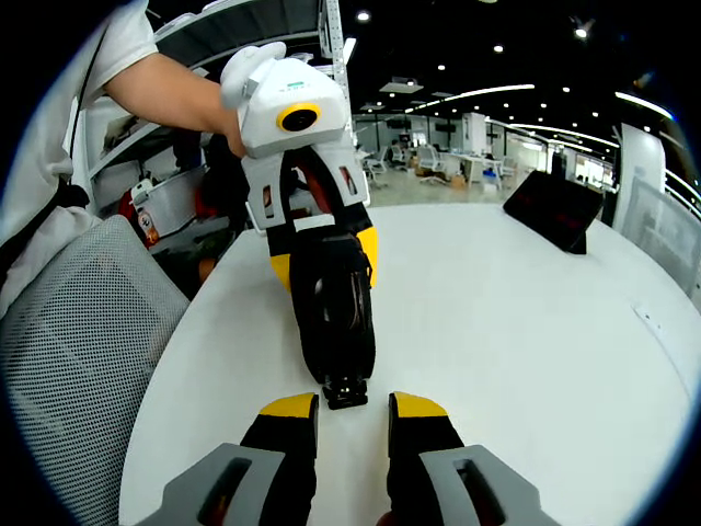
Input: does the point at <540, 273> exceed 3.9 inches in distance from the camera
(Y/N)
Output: Y
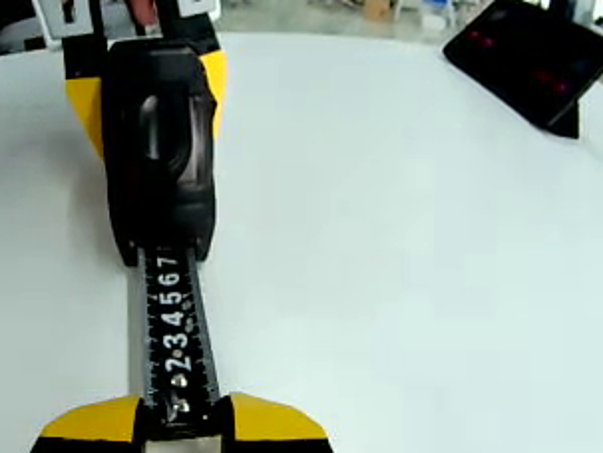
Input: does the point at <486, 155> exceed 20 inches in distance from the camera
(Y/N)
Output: N
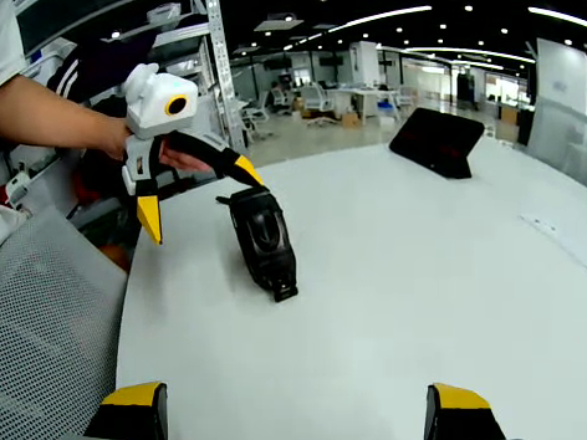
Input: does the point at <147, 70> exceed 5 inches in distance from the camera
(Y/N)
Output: Y
